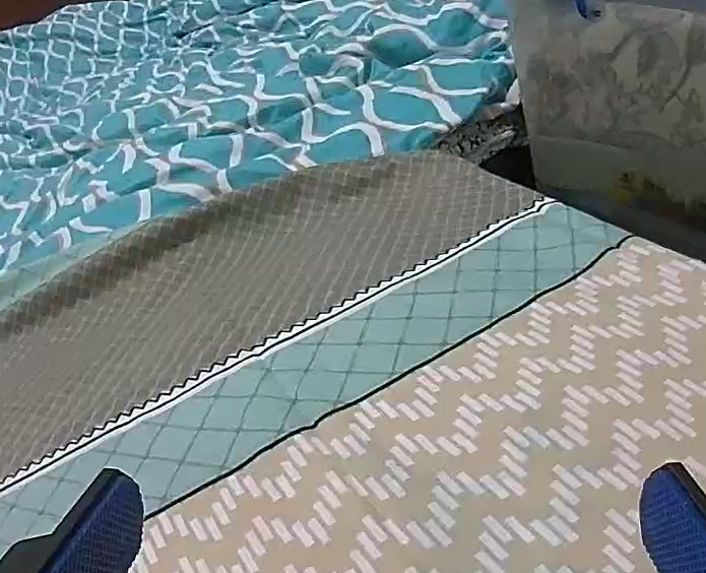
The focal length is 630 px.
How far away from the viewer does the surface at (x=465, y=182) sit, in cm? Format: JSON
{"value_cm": 54.7}
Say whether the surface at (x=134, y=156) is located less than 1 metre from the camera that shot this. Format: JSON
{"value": true}
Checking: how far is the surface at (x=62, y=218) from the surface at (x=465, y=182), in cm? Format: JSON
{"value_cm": 46.4}
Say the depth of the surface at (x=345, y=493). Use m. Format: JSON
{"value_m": 0.289}
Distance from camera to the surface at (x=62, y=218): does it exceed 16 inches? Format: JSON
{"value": true}
